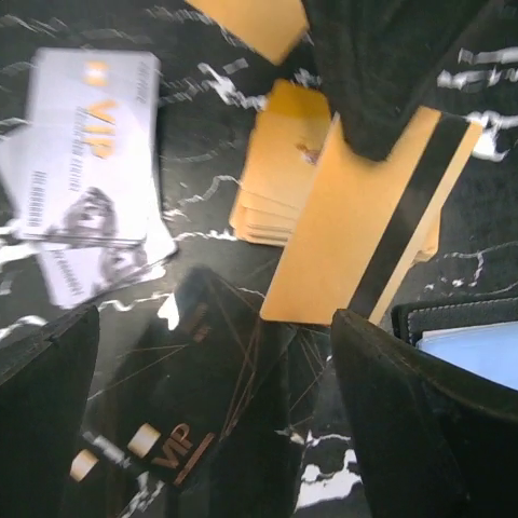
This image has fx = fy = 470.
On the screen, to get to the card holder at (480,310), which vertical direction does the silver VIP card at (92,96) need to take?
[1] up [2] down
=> [2] down
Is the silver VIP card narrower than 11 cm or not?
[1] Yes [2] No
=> [1] Yes
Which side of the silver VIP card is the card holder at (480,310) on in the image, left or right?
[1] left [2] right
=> [2] right
